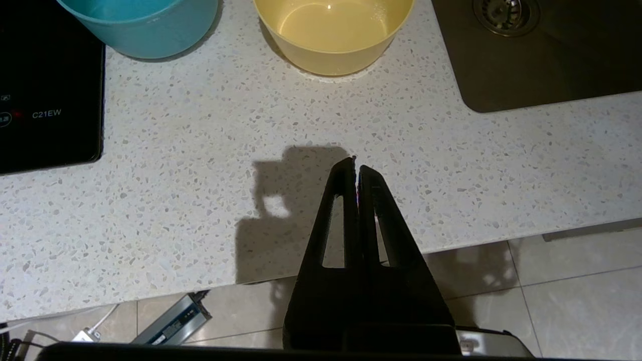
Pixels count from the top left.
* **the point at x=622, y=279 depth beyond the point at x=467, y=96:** 71.2 cm
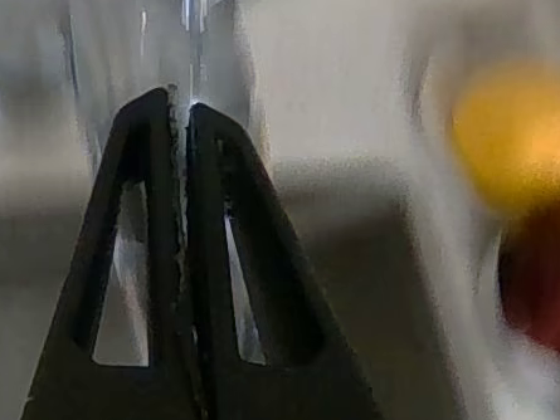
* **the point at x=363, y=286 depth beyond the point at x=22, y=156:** 24.7 cm
